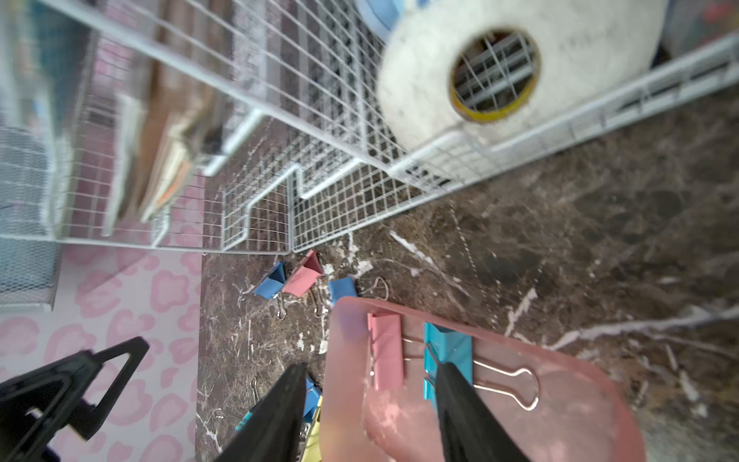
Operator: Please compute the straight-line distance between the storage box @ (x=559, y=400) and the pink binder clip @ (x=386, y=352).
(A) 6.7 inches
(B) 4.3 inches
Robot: B
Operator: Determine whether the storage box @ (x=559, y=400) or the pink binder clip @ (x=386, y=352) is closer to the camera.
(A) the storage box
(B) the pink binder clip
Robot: A
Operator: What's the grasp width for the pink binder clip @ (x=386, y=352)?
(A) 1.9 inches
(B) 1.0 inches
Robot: B
